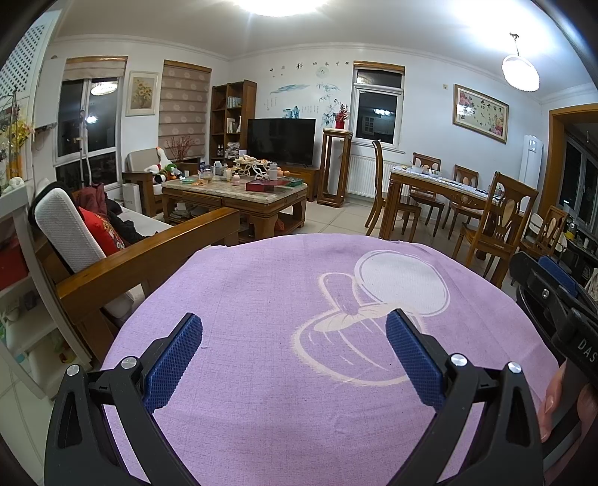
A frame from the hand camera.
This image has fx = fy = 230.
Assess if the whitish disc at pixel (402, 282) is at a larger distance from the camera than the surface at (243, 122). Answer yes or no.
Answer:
No.
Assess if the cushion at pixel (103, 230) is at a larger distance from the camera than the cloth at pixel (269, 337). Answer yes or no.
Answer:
Yes.
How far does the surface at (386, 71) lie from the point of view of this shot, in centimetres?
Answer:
267.4
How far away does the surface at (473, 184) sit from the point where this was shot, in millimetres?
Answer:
2663
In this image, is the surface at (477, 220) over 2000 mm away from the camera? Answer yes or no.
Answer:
Yes.
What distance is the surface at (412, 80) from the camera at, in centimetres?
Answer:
251.8
